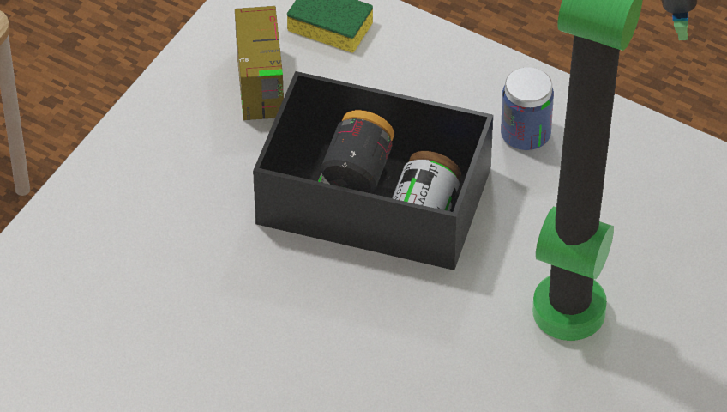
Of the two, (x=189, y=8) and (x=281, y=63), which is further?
(x=189, y=8)

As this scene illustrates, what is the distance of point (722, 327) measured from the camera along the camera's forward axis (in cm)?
413.2

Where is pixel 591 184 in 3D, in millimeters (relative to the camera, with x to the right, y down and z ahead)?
(303, -28, 3902)

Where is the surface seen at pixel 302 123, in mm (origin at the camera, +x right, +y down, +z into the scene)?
(-91, -123, 4359)

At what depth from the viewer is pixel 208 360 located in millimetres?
4097

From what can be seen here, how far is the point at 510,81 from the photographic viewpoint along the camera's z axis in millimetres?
4284

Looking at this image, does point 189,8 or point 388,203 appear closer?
point 388,203

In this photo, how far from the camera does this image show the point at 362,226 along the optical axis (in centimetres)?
418.5

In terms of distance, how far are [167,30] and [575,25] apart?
2.213 metres

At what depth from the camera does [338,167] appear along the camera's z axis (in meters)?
4.148

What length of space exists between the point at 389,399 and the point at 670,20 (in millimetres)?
1958

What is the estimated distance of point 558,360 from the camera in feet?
13.435

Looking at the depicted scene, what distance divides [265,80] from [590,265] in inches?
24.48

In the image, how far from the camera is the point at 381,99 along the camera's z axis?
426.5cm

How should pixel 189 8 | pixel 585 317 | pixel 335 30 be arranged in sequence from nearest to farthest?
pixel 585 317 < pixel 335 30 < pixel 189 8

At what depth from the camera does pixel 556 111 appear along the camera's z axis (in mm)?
4394

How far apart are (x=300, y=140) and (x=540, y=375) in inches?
21.67
